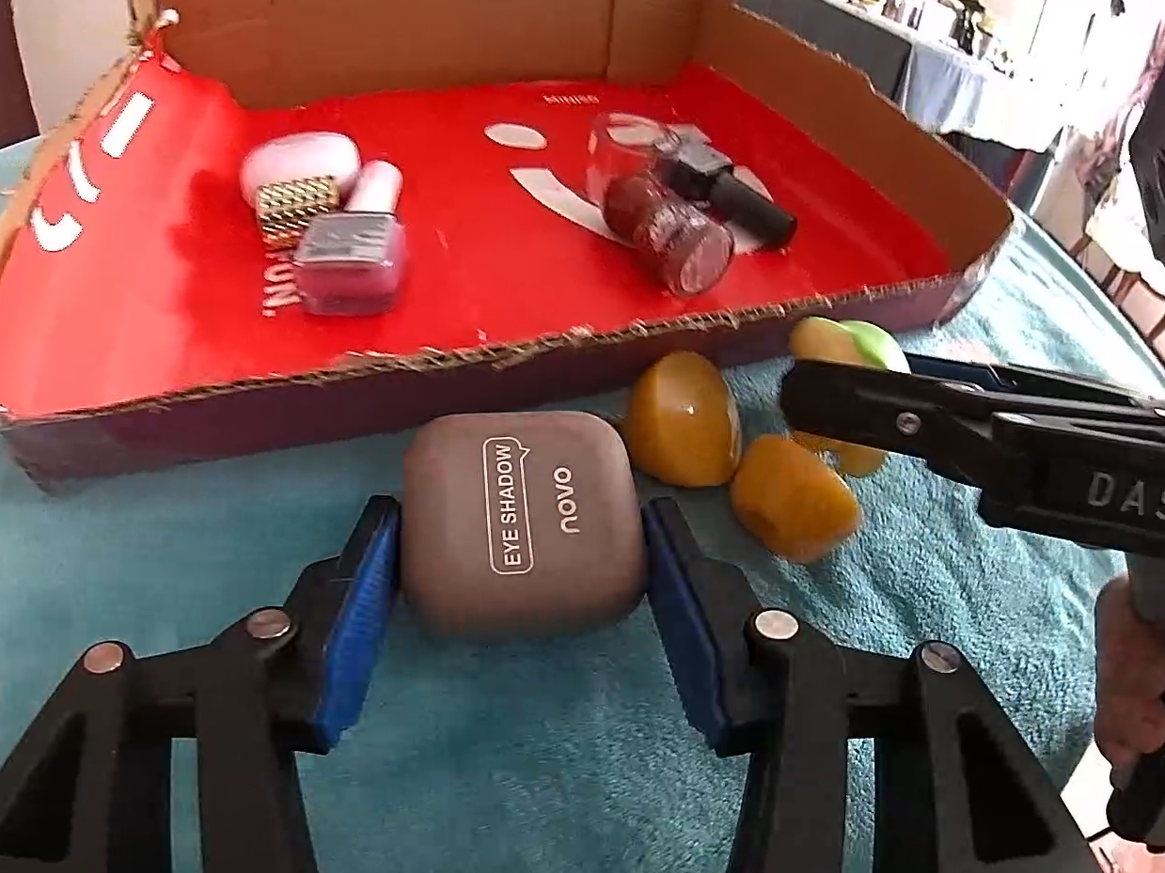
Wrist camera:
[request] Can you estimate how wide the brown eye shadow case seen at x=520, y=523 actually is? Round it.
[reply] About 5cm.
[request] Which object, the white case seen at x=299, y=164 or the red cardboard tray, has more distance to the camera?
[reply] The white case.
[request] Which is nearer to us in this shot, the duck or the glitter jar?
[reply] The duck.
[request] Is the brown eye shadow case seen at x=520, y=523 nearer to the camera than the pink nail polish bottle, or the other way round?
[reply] The brown eye shadow case.
